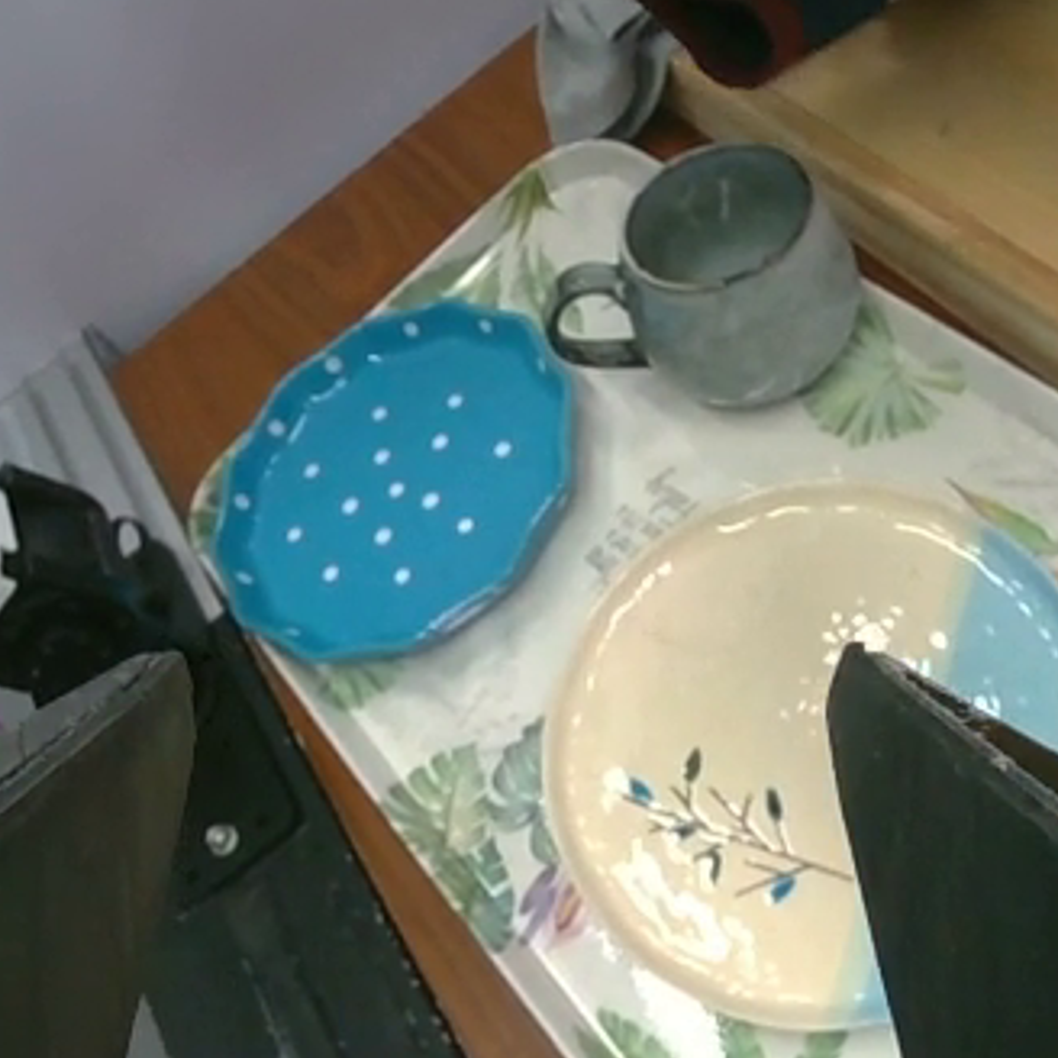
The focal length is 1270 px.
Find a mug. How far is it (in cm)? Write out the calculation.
Position in the image: (769, 340)
Edge pixels: (630, 211), (811, 385)
Size in pixels = sqrt((811 - 630)^2 + (385 - 211)^2) = 251 px
Actual size ≈ 10.5 cm
Distance = focal length * actual size / size in pixels = 1270 * 10.5 / 251 = 53.1 cm
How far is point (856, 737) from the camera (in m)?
0.136
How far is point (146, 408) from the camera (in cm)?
74.9
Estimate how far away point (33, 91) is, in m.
0.695
